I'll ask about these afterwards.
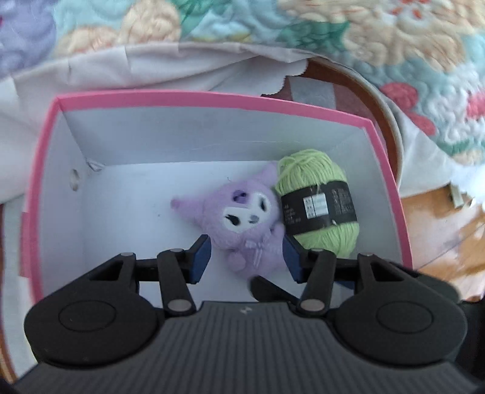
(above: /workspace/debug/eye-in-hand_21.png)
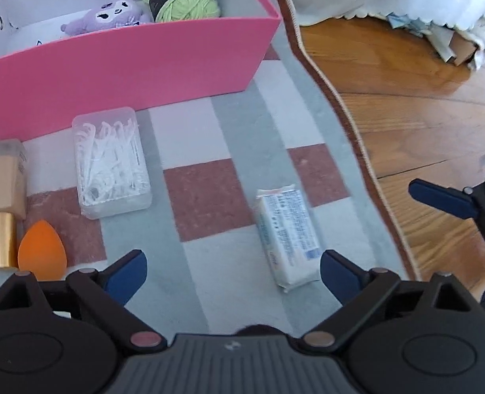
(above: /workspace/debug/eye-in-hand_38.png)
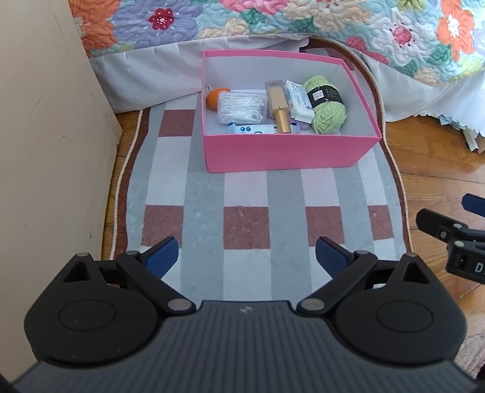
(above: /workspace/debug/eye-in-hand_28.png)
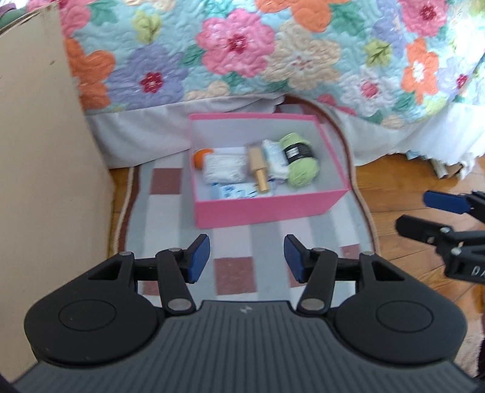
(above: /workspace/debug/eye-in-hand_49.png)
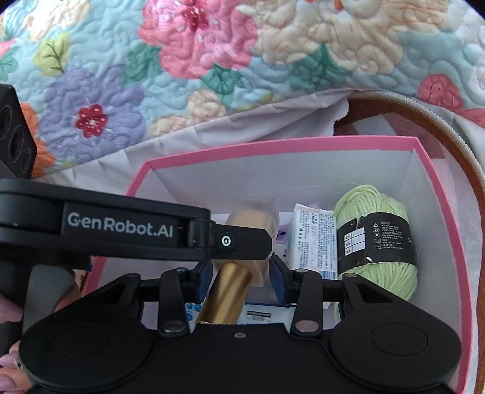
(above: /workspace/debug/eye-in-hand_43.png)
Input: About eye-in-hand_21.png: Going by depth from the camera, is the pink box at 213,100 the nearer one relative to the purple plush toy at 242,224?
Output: yes
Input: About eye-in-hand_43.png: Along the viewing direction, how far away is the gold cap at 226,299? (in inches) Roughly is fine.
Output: 5 inches
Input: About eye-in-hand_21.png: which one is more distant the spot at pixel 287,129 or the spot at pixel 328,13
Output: the spot at pixel 287,129
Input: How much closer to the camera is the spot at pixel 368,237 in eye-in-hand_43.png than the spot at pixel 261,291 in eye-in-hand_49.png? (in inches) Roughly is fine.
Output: 9 inches
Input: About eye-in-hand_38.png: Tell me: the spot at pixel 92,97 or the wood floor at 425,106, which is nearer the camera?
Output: the spot at pixel 92,97
